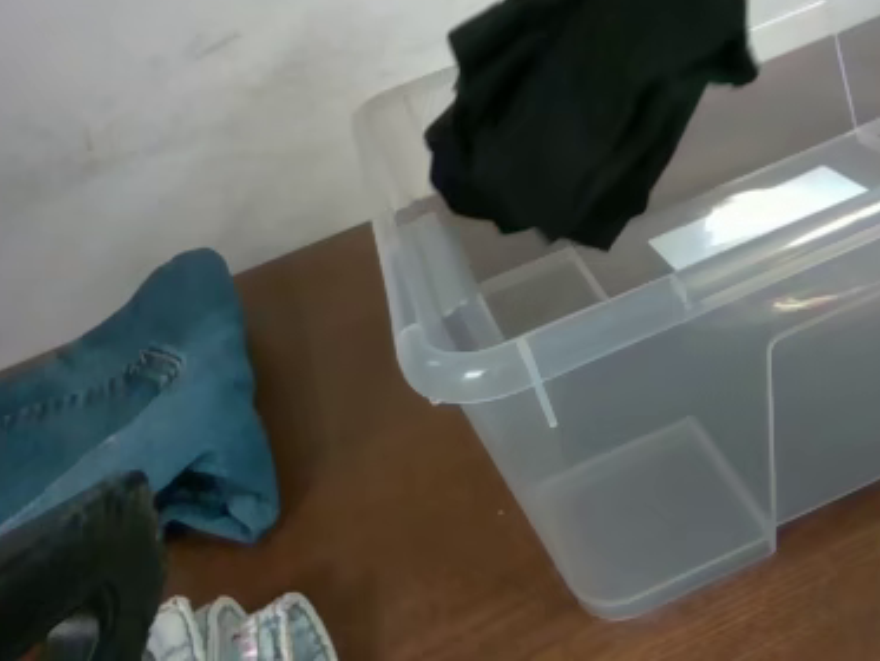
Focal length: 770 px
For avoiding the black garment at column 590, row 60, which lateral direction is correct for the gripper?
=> left
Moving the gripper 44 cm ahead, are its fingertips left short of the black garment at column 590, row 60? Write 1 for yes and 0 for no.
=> 0
